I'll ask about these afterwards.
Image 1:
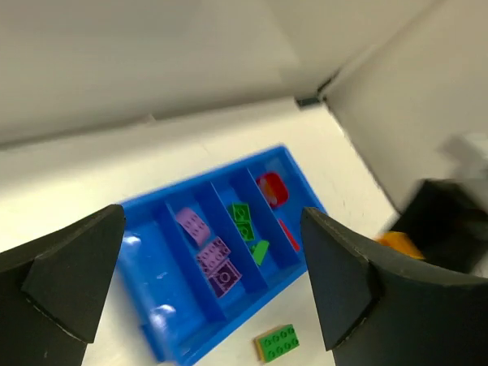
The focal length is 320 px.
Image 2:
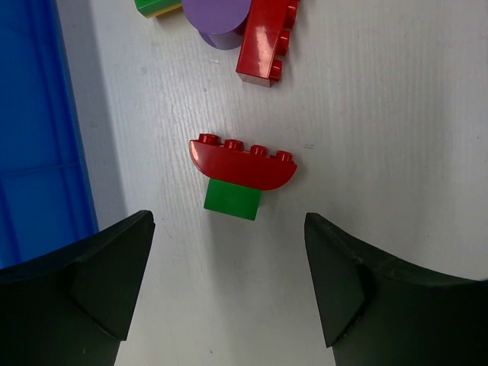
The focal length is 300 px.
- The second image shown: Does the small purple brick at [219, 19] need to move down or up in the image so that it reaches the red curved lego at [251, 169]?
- Down
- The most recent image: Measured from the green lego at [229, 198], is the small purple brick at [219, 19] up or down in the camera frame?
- Up
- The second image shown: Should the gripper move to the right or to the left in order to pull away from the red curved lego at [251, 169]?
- Left
